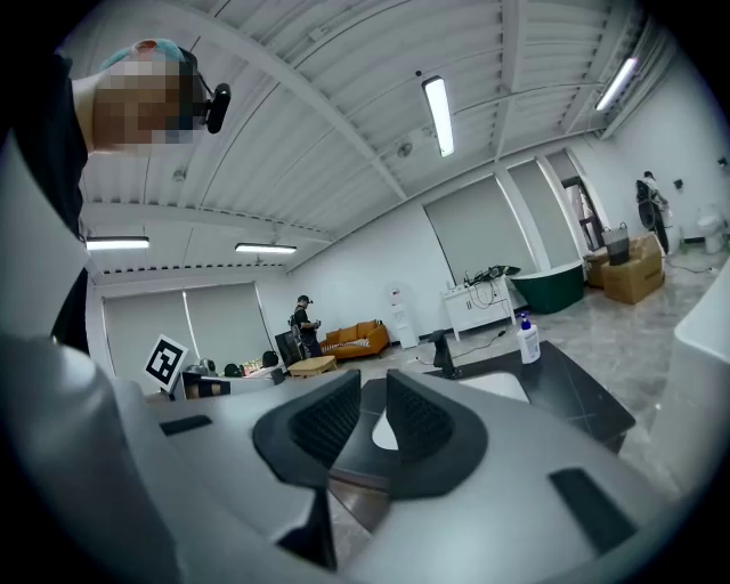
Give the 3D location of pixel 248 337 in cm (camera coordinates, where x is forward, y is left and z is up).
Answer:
(354.3, 291.5, -118.3)

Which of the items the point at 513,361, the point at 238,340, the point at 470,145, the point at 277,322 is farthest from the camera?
the point at 277,322

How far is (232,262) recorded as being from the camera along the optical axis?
10.815ft

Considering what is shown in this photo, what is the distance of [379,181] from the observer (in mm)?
2628

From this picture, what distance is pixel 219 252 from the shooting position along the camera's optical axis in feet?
8.850

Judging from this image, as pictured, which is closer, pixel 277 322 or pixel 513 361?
pixel 513 361

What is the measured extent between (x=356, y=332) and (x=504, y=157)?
4.749m

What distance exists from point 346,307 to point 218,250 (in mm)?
2955

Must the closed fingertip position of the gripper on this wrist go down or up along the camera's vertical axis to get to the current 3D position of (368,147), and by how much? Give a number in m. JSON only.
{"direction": "up", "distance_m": 1.626}

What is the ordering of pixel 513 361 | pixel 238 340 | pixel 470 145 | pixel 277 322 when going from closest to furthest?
pixel 513 361 → pixel 470 145 → pixel 238 340 → pixel 277 322

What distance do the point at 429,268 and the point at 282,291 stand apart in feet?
12.693

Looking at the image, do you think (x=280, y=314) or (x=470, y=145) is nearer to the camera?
(x=470, y=145)

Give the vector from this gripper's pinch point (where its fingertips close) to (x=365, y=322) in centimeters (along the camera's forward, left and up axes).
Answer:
(377.5, 10.3, -73.8)

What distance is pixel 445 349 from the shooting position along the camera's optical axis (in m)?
0.586

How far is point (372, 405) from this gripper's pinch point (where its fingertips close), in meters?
0.657

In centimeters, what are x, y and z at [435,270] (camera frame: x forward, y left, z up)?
(321.9, -125.0, 32.1)

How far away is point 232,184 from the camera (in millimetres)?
1528

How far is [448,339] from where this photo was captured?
2.833 m

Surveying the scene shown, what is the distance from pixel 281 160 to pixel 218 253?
2.390m

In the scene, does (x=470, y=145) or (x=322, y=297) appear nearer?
(x=470, y=145)

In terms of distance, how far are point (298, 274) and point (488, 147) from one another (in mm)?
5273

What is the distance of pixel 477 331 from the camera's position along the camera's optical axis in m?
2.622

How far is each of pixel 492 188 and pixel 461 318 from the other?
255.1 centimetres

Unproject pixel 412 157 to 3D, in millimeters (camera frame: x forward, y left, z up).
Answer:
(2234, -636, 1970)

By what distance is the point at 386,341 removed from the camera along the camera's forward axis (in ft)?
11.526

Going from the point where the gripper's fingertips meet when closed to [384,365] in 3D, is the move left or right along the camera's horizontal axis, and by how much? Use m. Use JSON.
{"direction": "right", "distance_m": 0.250}

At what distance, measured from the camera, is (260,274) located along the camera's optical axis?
4101mm
